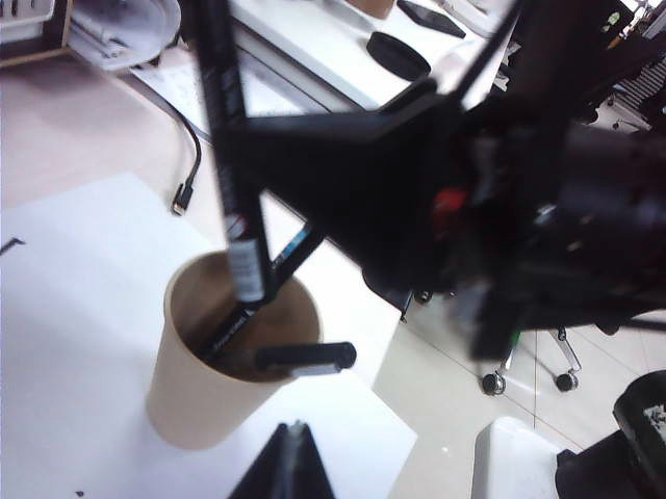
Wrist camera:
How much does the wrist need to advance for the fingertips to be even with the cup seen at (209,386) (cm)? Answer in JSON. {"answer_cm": 7.9}
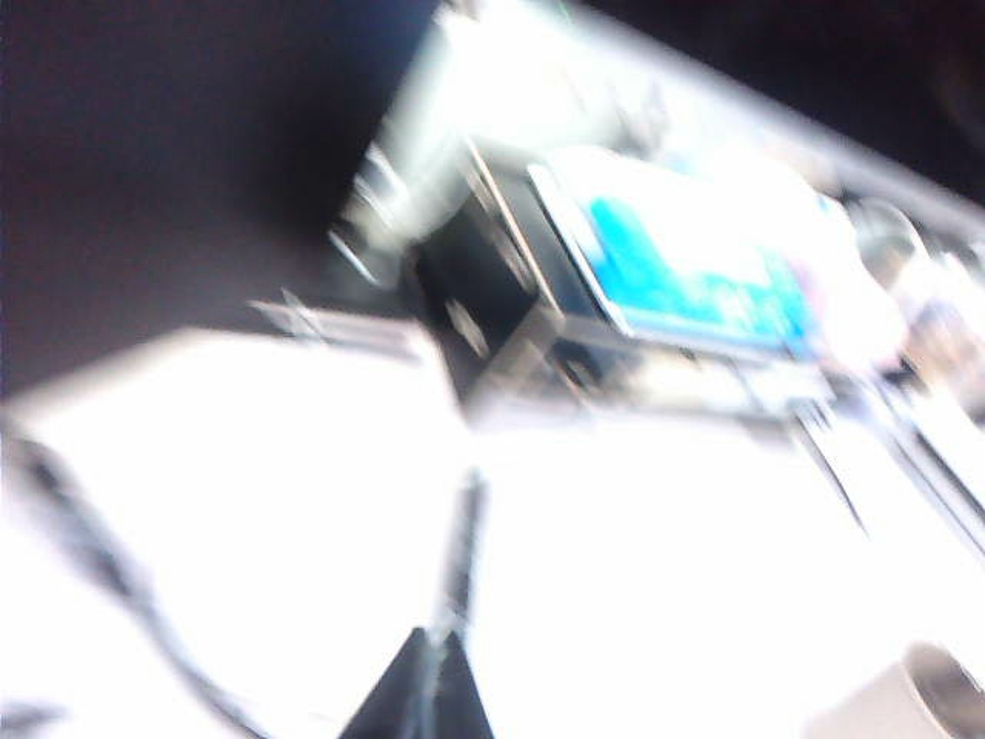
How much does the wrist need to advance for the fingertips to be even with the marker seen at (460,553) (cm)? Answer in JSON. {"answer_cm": 24.2}
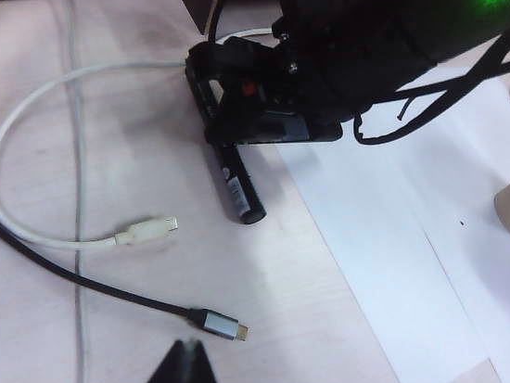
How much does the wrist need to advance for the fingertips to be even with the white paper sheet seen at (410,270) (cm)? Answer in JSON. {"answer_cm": 17.8}
